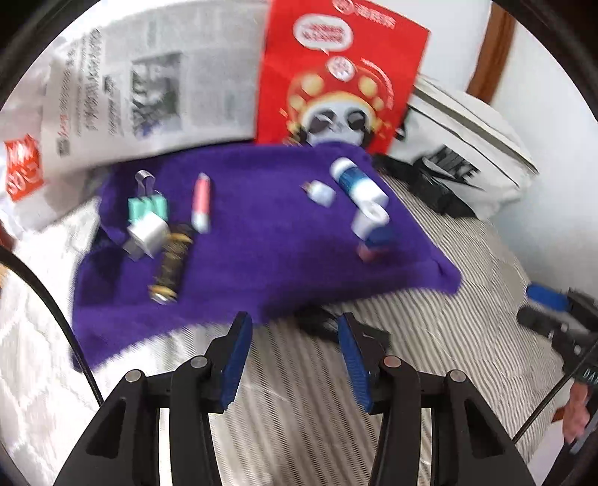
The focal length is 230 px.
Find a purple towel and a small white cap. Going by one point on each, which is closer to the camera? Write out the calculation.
Purple towel: at (261, 239), depth ≈ 21.7 cm
Small white cap: at (321, 192), depth ≈ 24.7 cm
Compare the depths: 21.7 < 24.7
Answer: purple towel
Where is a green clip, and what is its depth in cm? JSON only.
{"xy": [148, 208], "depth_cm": 20.0}
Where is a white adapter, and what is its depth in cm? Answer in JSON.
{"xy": [146, 233], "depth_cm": 16.9}
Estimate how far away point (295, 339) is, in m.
0.169
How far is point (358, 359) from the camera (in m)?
0.080
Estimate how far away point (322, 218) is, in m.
0.248
